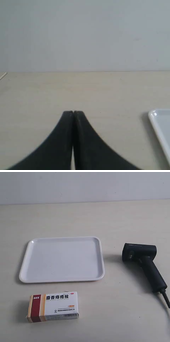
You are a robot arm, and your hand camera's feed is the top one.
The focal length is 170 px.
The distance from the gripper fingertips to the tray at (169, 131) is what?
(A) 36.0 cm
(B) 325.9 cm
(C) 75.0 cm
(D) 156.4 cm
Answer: A
